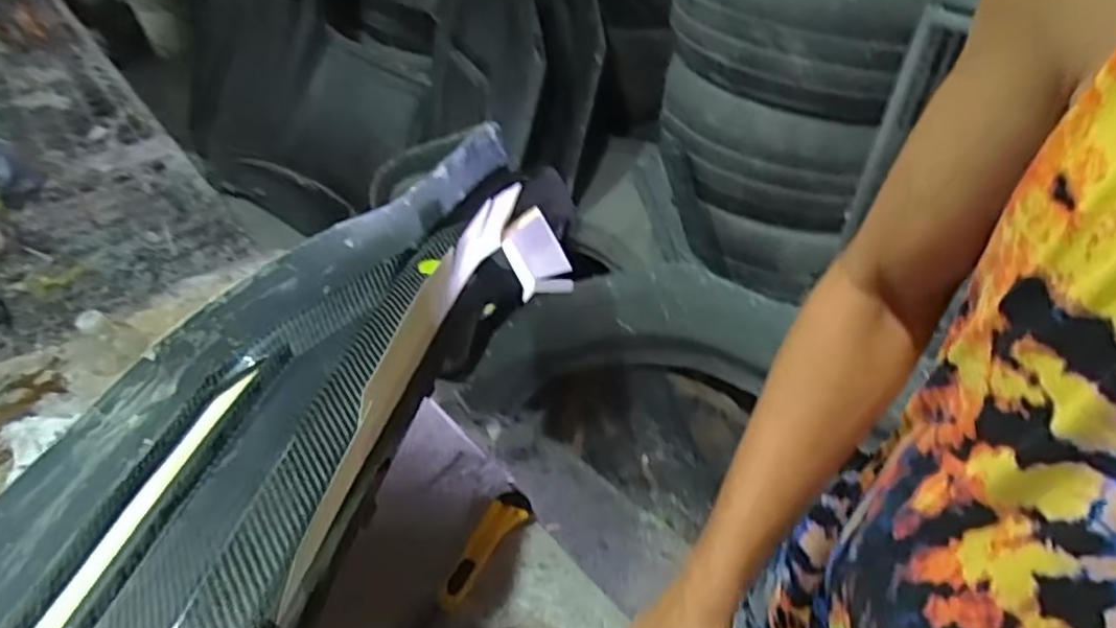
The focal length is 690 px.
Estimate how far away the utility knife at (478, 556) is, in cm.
70.9
